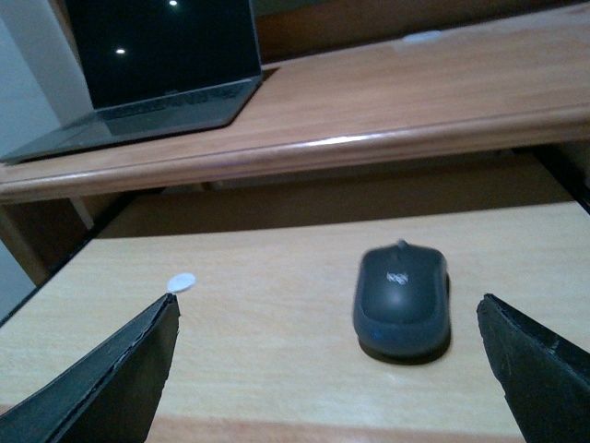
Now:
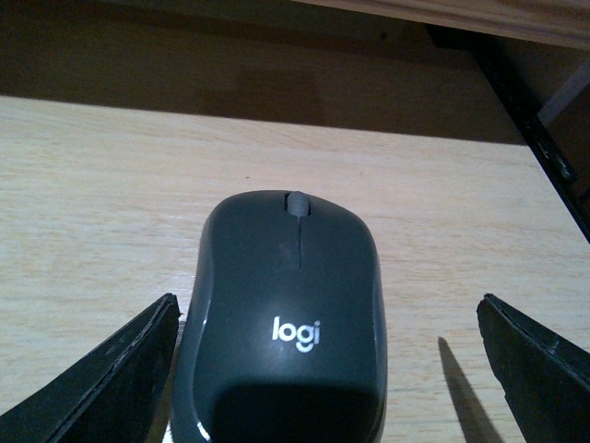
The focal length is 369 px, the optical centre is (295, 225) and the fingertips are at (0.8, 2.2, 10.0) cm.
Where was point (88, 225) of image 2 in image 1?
[309, 273]
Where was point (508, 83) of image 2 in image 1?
[560, 167]
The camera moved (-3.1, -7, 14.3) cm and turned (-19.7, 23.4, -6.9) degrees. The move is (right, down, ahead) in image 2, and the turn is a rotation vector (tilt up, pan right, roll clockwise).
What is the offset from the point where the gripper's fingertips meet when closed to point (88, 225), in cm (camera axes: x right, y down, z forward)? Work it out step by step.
Match in image 1: (309, 273)
Lens distortion: small
Corrected for the turn = (309, 273) rotated by (19.7, -23.4, 6.9) degrees = (151, 133)
Disparity in y = 133 - 225 = -92 px
Pixels from centre = 133 - 225 = -92 px
Depth = (focal length × move down - pixels from centre × move ahead) / disparity = (369 × (-7) - (-92) × 14.3) / (-92) = (-2583 - (-1315.6)) / (-92) = -1267.4 / (-92) = 13.8 cm
Right of the camera = (x - centre x) × depth / focal length = (88 - 295) × 13.8 / 369 = -7.7 cm
Down from the camera = (y - centre y) × depth / focal length = (225 - 225) × 13.8 / 369 = 0.0 cm
Offset = (right, down, depth) - fingertips = (-7.7, 0.0, 13.8) - (0.8, 2.2, 10.0) = (-8.5, -2.2, 3.8) cm
Between the fingers? no
